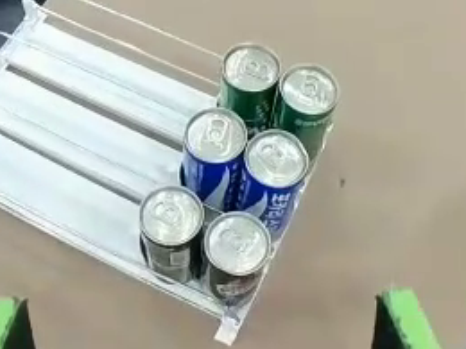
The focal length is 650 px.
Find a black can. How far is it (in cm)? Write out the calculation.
Pixel: (172, 215)
Edges: (140, 234), (201, 234)
Apparent size = 201 - 140 = 61 px
Physical size ≈ 4.7 cm
Distance = focal length · physical size / apparent size = 650 · 4.7 / 61 = 50.1 cm
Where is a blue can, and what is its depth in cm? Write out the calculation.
Pixel: (215, 131)
Edges: (183, 157), (240, 161)
Apparent size = √((240 - 183)² + (161 - 157)²) = 57 px
Physical size ≈ 4.6 cm
Distance = focal length · physical size / apparent size = 650 · 4.6 / 57 = 52.5 cm
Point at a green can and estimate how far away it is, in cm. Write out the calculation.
Pixel: (251, 68)
Edges: (220, 83), (275, 93)
Apparent size = √((275 - 220)² + (93 - 83)²) = 56 px
Physical size ≈ 4.8 cm
Distance = focal length · physical size / apparent size = 650 · 4.8 / 56 = 55.7 cm
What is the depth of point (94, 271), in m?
0.600
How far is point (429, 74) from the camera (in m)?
0.735
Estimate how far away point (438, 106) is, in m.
0.713
